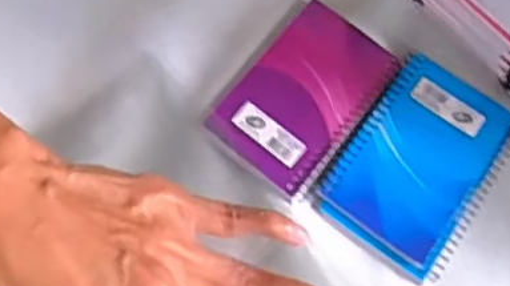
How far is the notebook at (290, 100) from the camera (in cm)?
53.5
